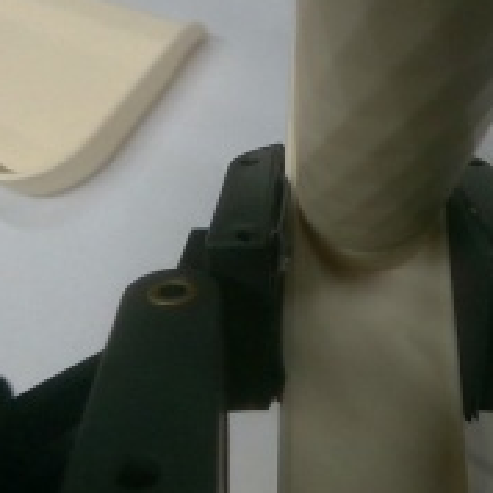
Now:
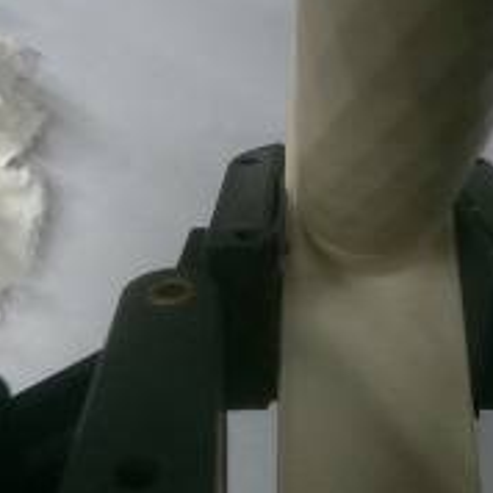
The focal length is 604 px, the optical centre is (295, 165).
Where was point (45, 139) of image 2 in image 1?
out of view
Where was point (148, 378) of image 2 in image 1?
on the gripper
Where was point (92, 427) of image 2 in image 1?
on the gripper
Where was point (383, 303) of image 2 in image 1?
moved
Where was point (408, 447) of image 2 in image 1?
moved
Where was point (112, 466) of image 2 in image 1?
on the gripper
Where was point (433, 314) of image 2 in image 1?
moved
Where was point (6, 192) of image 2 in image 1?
out of view
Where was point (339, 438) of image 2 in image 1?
moved
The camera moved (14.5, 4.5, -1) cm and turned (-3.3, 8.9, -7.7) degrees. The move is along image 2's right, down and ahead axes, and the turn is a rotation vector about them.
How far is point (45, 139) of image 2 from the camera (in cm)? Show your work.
Same point in image 1: out of view, so can't triangulate
Depth ≈ 20.1 cm
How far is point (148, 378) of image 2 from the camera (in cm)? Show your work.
Same point in image 1: it moves with the camera, so can't triangulate
Depth ≈ 5.9 cm
